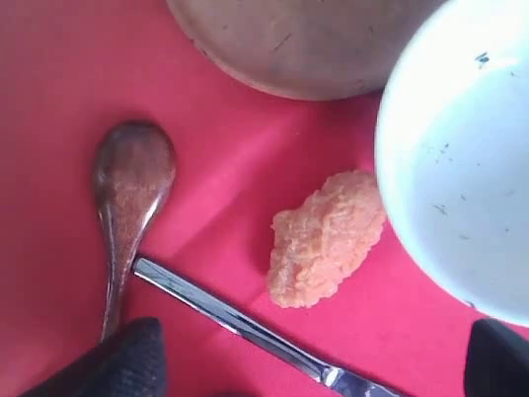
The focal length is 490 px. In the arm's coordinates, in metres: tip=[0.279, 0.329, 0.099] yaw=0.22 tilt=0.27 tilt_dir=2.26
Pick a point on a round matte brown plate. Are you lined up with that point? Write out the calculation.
Round matte brown plate: at (314, 49)
Spot straight below the gripper: (340, 271)
Error right in the image: about -0.015 m
Error up in the image: about 0.097 m
Image right, in the arm's axes = (cos(yaw), sin(yaw)) = (cos(0.22), sin(0.22)) = (0.976, 0.218)
Image up, in the arm's axes = (-sin(yaw), cos(yaw)) = (-0.218, 0.976)
Move = error right * image right + error up * image up = -0.015 * (0.976, 0.218) + 0.097 * (-0.218, 0.976) = (-0.036, 0.091) m
Target = tip + move = (0.279, 0.329) + (-0.036, 0.091) = (0.243, 0.420) m
Distance to move = sqrt((-0.036)^2 + 0.091^2) = 0.098 m
Lined up (within 0.02 m)? 0.098 >= 0.02, so no
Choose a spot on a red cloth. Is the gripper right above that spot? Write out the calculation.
Red cloth: at (86, 66)
Spot straight below the gripper: (340, 271)
Error right in the image: about -0.126 m
Error up in the image: about 0.090 m
Image right, in the arm's axes = (cos(yaw), sin(yaw)) = (cos(0.22), sin(0.22)) = (0.976, 0.218)
Image up, in the arm's axes = (-sin(yaw), cos(yaw)) = (-0.218, 0.976)
Move = error right * image right + error up * image up = -0.126 * (0.976, 0.218) + 0.090 * (-0.218, 0.976) = (-0.143, 0.060) m
Target = tip + move = (0.279, 0.329) + (-0.143, 0.060) = (0.136, 0.389) m
Distance to move = sqrt((-0.143)^2 + 0.060^2) = 0.155 m
Lined up (within 0.02 m)? 0.155 >= 0.02, so no
